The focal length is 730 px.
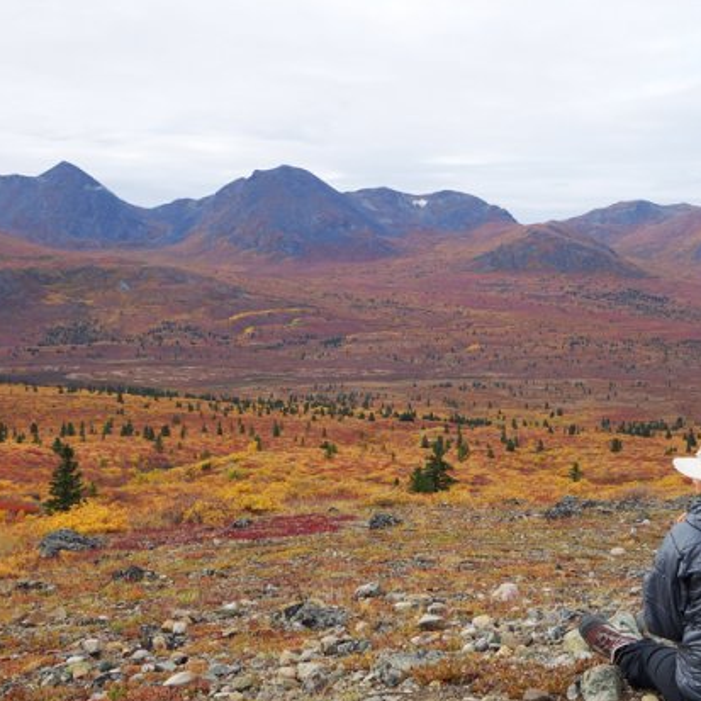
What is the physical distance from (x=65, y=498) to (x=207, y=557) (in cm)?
1167

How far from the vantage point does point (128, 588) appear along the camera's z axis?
1408cm

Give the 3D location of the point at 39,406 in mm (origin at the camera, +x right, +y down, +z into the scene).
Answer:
(-27624, 4971, 66431)

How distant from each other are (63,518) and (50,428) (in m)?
37.8

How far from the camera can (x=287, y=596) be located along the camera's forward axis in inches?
499

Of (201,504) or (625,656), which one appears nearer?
(625,656)

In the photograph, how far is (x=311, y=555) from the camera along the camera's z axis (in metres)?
16.4

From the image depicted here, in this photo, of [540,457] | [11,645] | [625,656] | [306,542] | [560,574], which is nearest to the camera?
[625,656]

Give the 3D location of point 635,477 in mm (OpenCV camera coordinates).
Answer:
(15723, 7013, 40665)

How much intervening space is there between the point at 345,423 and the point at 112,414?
66.3ft

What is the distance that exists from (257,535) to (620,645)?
1418 cm

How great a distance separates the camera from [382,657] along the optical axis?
28.4 ft

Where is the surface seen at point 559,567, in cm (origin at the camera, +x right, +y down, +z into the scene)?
(388, 403, 1382)

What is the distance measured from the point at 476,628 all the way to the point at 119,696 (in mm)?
4367

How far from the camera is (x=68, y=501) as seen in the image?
26.4m

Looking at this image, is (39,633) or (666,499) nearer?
(39,633)

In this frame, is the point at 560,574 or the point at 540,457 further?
the point at 540,457

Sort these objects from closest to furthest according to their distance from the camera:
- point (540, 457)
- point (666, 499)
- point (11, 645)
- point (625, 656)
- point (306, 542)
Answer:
point (625, 656) → point (11, 645) → point (306, 542) → point (666, 499) → point (540, 457)

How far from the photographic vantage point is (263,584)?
45.0 ft

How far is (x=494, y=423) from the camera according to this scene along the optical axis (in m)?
79.3

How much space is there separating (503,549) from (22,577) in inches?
400

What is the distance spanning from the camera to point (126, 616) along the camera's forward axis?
39.5 ft

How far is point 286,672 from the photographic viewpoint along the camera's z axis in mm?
8816
